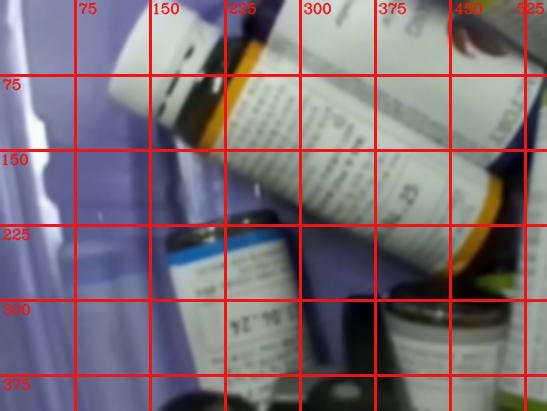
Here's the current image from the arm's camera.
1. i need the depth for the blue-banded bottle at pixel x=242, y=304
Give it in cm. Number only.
15.6
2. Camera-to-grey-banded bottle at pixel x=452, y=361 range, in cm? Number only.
14.5
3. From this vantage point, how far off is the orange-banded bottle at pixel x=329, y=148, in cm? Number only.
15.3
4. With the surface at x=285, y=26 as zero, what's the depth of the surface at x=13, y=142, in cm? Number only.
3.5
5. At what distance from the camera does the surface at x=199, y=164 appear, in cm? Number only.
18.4
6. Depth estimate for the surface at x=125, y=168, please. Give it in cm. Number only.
19.0
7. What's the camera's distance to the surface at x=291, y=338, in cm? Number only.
15.8
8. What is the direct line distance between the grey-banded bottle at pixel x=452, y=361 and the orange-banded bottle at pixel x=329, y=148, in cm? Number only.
4.4
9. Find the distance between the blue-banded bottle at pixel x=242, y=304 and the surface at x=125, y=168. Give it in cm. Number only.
5.0
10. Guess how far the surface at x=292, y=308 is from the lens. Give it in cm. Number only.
15.9
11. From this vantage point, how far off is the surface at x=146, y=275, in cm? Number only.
19.0
